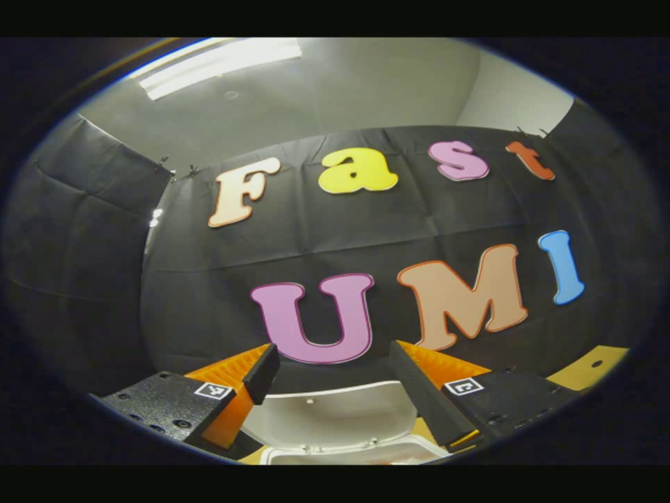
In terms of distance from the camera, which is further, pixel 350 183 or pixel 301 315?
pixel 350 183

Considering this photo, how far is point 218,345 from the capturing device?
1.663 ft

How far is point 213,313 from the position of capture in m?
0.54

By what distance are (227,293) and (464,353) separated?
0.66 m

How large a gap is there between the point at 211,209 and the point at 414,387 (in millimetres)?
756

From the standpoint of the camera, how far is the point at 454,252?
47.3cm

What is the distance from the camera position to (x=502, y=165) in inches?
21.00

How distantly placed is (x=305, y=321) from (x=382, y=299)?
19.6 cm

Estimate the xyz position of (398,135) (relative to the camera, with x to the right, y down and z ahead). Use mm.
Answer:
(230, -477, 673)

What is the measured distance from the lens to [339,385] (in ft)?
1.51

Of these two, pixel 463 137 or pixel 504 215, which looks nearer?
pixel 504 215

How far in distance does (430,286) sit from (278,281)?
1.215 feet

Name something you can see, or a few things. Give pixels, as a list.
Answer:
- raised lid (333,416)
- table (592,367)

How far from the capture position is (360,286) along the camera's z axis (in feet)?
1.63

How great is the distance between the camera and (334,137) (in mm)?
709

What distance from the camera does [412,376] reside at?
9.4 cm

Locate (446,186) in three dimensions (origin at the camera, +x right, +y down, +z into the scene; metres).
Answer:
(0.320, -0.213, 0.548)

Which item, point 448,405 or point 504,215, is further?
point 504,215
